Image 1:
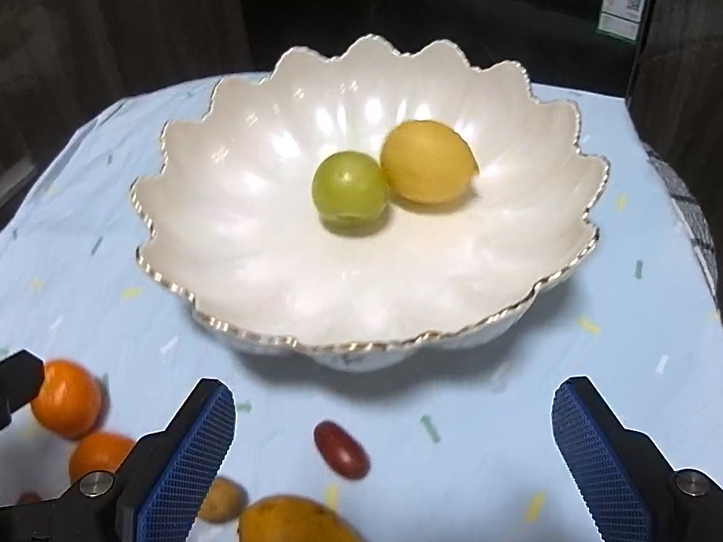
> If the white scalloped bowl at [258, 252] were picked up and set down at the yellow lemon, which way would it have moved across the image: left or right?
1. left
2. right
2
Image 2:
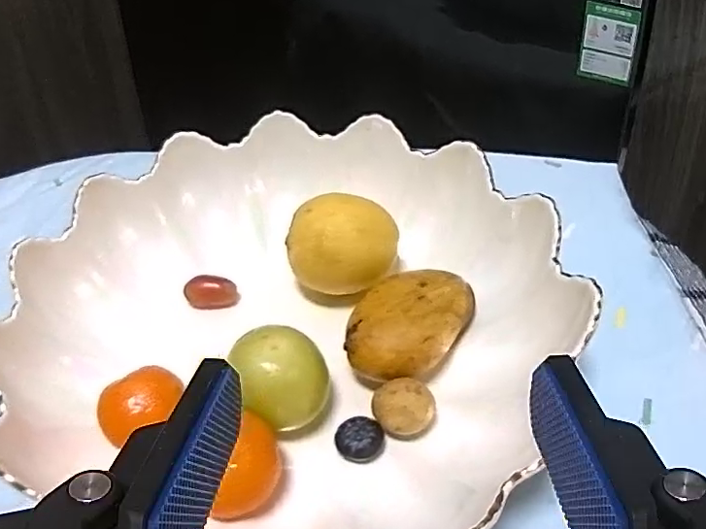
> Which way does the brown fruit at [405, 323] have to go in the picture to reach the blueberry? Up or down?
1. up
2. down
2
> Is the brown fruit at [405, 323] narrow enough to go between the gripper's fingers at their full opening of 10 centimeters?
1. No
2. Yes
2
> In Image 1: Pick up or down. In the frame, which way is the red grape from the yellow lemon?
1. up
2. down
2
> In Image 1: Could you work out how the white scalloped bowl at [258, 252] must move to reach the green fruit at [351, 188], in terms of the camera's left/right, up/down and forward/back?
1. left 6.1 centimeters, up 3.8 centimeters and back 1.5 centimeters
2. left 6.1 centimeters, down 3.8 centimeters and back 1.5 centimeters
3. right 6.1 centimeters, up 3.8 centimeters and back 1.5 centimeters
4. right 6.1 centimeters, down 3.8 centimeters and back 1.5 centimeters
3
